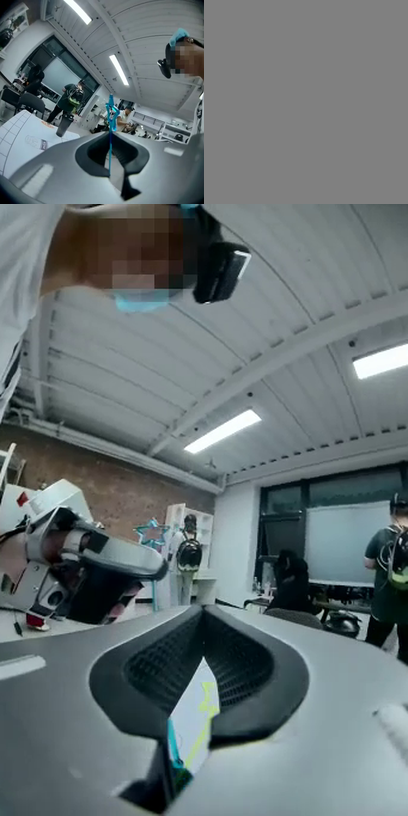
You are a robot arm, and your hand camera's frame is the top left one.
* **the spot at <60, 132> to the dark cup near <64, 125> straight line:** 0.08 m
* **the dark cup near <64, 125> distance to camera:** 0.43 m
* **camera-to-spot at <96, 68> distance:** 2.84 m
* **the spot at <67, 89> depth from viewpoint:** 1.51 m
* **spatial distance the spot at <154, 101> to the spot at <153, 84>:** 1.18 m
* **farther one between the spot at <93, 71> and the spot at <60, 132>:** the spot at <93, 71>
